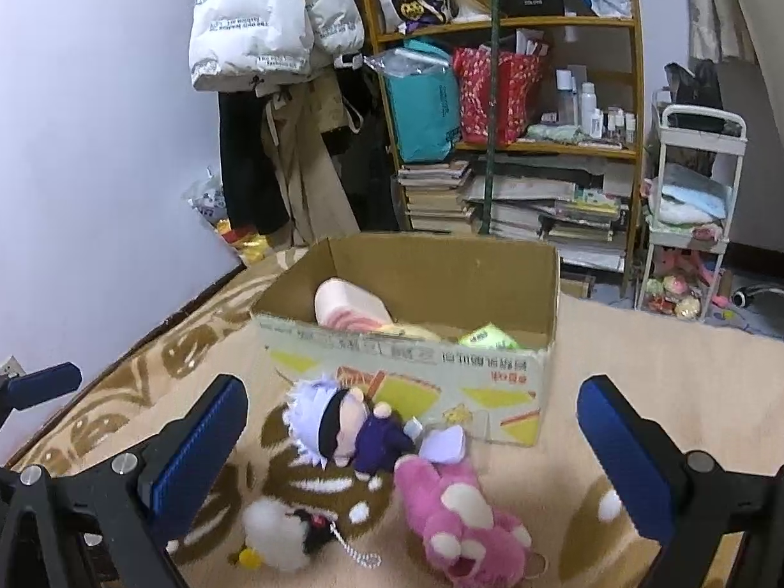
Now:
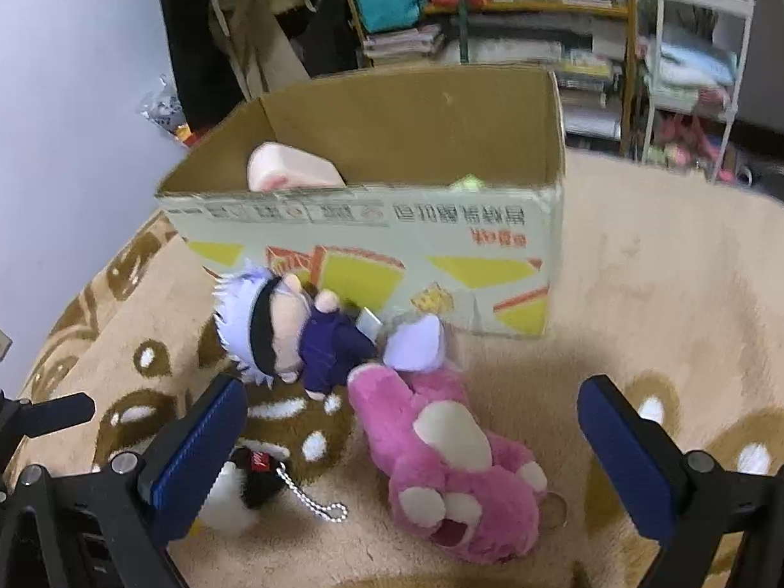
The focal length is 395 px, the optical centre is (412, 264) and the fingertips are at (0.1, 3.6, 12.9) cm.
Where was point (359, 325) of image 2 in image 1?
[406, 429]
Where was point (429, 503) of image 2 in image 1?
[451, 544]
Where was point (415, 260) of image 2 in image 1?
[450, 387]
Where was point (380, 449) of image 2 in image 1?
[415, 512]
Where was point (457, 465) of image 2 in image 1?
[470, 523]
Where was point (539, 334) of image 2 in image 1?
[531, 443]
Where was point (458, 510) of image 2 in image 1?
[470, 550]
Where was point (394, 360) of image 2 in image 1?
[427, 454]
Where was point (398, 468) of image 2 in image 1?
[429, 523]
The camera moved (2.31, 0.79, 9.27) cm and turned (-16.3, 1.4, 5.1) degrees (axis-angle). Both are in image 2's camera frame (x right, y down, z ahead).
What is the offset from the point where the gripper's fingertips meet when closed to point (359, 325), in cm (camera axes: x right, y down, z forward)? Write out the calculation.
In image 1: (406, 429)
Lens distortion: small
Without the rotation = (406, 429) rotated by (16.3, -1.4, -5.1) degrees = (406, 309)
Disparity in x = 406 - 359 = 47 px
Pixels from centre = 406 - 412 = -6 px
Depth = (focal length × move right - pixels from centre × move ahead) / disparity = (395 × 2.31 - (-6) × 9.27) / 47 = (912.45 - (-55.62)) / 47 = 968.07 / 47 = 20.6 cm
Right of the camera = (x - centre x) × depth / focal length = (359 - 412) × 20.6 / 395 = -2.8 cm
Down from the camera = (y - centre y) × depth / focal length = (325 - 264) × 20.6 / 395 = 3.2 cm
Offset = (right, down, depth) - fingertips = (-2.8, 3.2, 20.6) - (0.1, 3.6, 12.9) = (-2.9, -0.4, 7.7) cm
Between the fingers? no
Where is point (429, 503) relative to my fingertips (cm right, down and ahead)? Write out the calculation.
In image 1: (451, 544)
Lens distortion: too large to triangulate
Depth ≈ 13.6 cm
Right of the camera ≈ 0.7 cm
Down from the camera ≈ 9.5 cm
Offset = (right, down, depth) - fingertips = (0.7, 9.5, 13.6) - (0.1, 3.6, 12.9) = (0.6, 5.9, 0.7) cm
Between the fingers? no
